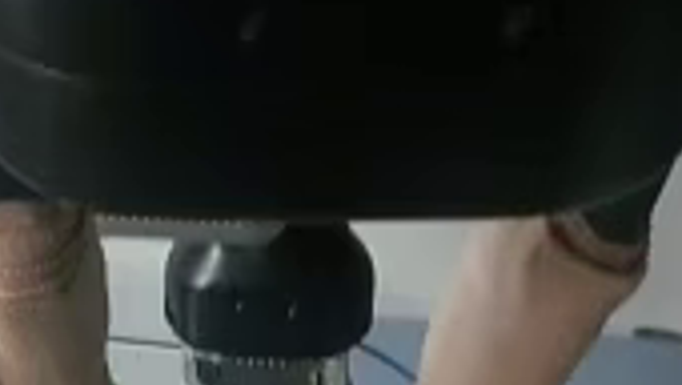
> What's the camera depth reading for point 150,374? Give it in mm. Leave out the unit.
1066
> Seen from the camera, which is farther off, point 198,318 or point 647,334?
point 647,334
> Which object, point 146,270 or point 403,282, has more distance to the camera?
point 403,282
